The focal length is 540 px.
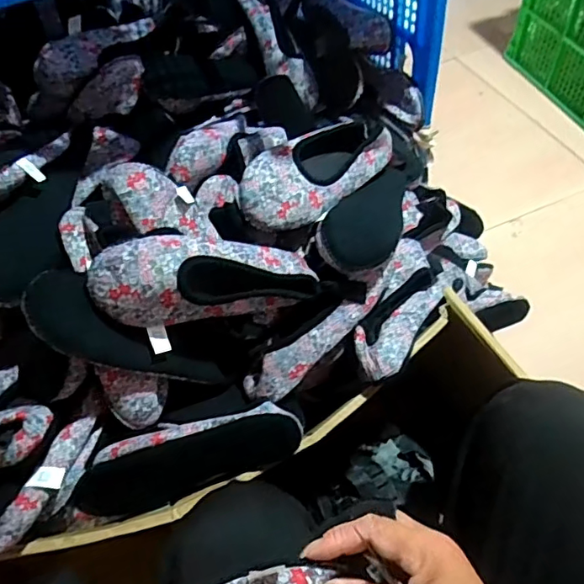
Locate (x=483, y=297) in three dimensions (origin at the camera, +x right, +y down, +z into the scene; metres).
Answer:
(0.304, 0.009, 0.855)

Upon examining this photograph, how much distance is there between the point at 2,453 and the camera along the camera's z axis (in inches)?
21.07

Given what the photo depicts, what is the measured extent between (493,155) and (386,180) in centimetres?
68.7

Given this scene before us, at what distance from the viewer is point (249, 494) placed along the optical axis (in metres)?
0.475

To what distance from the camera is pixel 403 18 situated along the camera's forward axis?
878mm

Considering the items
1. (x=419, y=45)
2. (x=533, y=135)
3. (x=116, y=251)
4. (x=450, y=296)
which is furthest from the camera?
(x=533, y=135)

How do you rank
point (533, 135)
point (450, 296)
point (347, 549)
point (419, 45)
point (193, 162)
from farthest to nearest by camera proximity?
point (533, 135)
point (419, 45)
point (450, 296)
point (193, 162)
point (347, 549)

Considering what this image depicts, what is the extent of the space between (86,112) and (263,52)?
1.040 ft

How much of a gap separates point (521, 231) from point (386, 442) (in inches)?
24.61

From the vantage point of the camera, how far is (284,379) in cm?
64.5

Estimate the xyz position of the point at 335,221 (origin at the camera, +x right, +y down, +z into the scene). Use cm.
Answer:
(5.3, -8.6, 66.2)

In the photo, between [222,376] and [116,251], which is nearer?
[116,251]

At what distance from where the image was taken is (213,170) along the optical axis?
68.7cm

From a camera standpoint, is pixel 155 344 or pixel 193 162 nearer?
pixel 155 344

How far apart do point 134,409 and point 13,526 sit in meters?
0.157

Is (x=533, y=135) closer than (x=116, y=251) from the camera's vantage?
No

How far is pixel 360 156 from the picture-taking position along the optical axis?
730 mm

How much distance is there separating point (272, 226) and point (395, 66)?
0.462 m

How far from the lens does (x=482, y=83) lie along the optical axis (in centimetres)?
155.7

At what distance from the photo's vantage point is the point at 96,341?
0.556m

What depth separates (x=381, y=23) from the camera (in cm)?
88.5

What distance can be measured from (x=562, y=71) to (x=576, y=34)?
0.098 m

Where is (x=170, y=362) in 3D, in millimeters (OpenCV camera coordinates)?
(-137, 79, 606)
